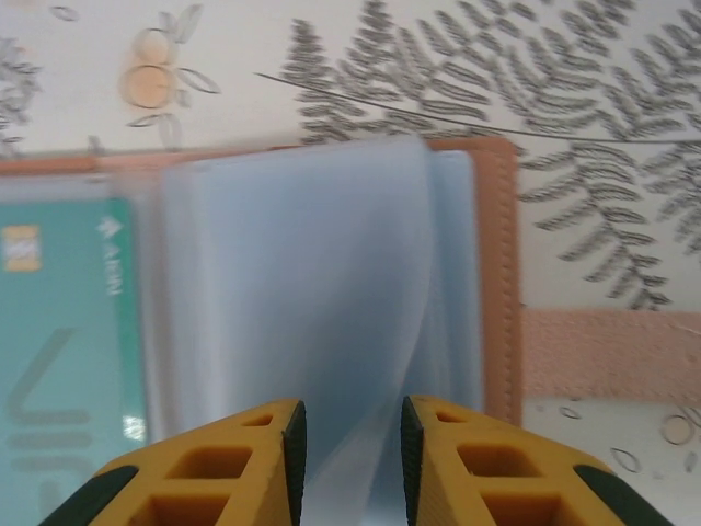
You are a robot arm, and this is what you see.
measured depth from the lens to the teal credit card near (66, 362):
10.5 cm
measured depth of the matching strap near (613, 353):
10.5 cm
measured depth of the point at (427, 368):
10.2 cm
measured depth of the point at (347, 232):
9.9 cm
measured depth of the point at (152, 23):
10.7 cm
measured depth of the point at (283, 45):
10.6 cm
